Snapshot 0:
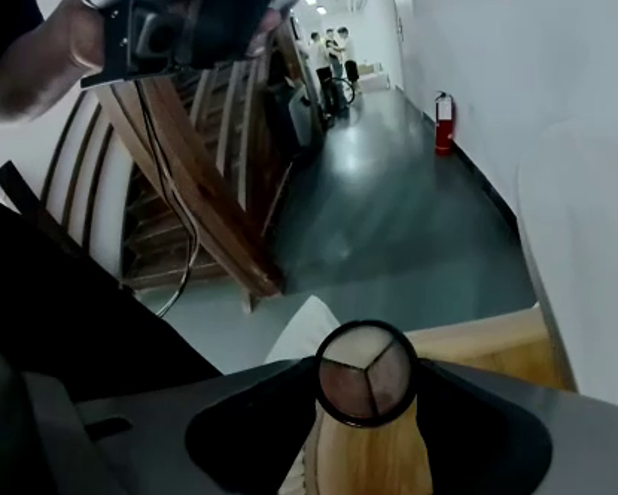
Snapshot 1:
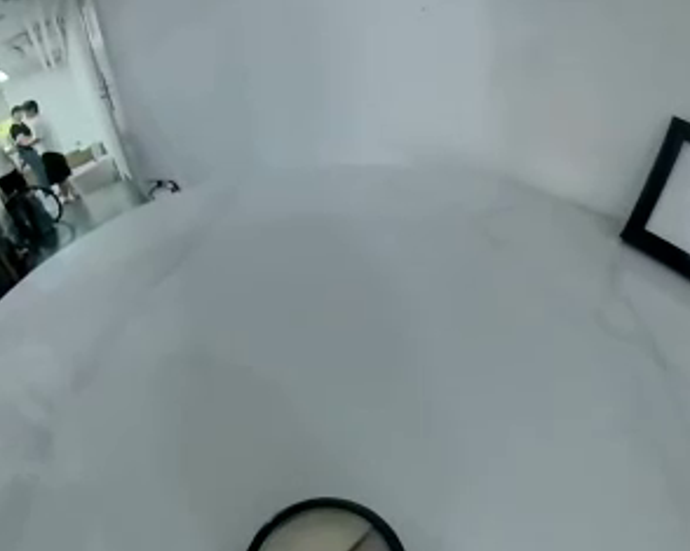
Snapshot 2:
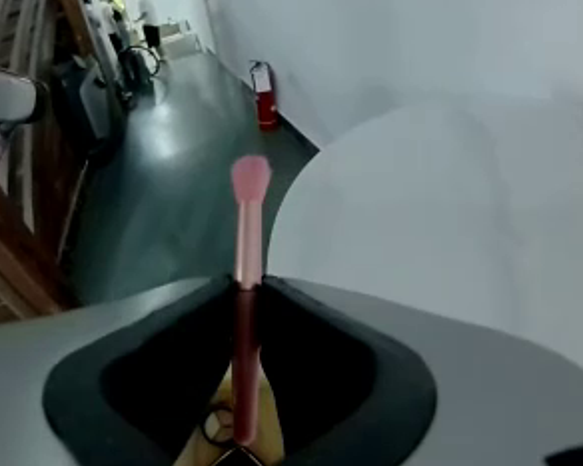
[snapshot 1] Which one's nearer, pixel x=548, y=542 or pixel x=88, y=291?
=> Pixel x=548, y=542.
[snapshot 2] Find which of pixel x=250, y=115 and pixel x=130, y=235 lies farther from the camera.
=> Pixel x=250, y=115.
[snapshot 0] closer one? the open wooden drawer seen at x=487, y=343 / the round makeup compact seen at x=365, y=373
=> The round makeup compact.
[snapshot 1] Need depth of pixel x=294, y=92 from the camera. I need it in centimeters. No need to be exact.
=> Approx. 68 cm.
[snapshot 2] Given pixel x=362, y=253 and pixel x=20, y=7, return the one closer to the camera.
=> Pixel x=362, y=253.
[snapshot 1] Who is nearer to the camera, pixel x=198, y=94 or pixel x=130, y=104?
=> Pixel x=198, y=94.
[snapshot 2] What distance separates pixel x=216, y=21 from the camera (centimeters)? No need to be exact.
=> Approx. 254 cm.
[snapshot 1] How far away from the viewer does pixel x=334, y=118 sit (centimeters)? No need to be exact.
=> Approx. 62 cm.
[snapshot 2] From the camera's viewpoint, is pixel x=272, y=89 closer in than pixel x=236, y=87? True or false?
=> True.
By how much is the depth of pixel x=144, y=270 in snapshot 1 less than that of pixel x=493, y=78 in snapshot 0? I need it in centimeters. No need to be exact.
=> 42 cm.
